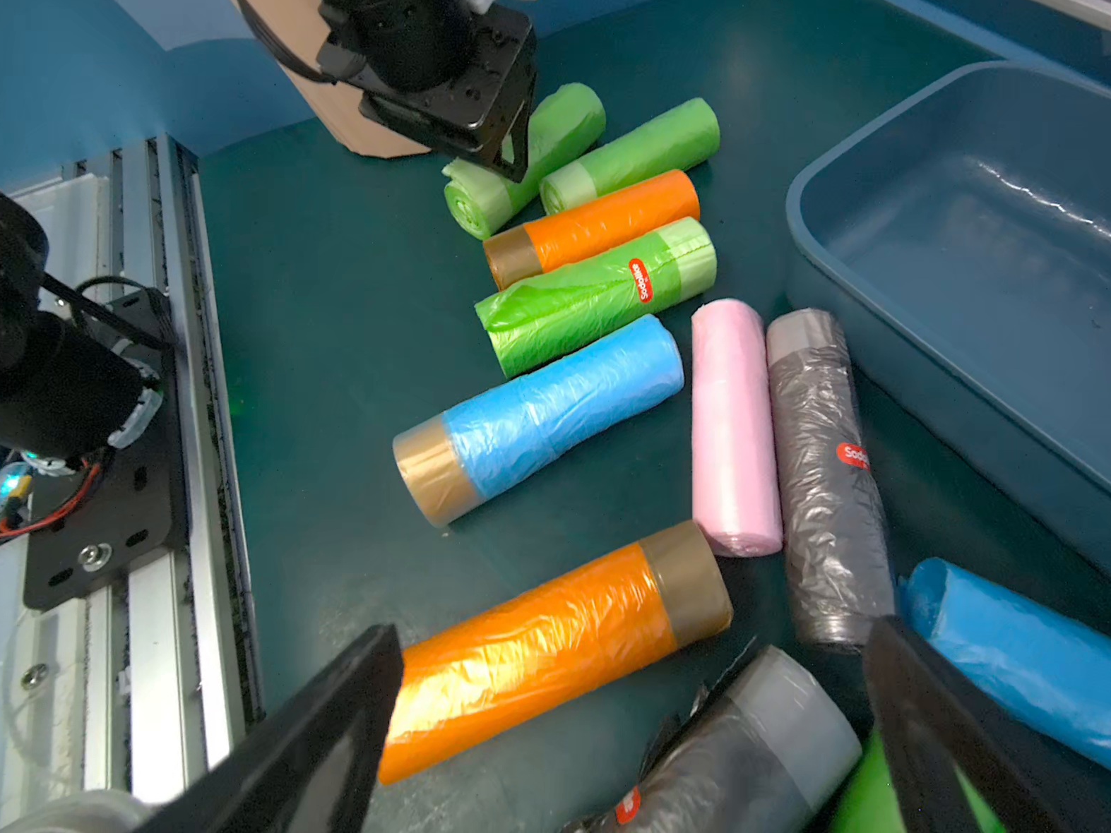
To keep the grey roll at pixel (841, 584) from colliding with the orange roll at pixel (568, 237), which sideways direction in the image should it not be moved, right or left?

left

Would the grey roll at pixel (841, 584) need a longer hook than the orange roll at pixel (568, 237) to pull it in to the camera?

no

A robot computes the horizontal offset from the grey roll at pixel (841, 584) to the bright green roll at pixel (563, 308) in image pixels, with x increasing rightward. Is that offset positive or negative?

negative

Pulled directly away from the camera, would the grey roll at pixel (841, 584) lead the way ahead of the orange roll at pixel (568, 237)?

no

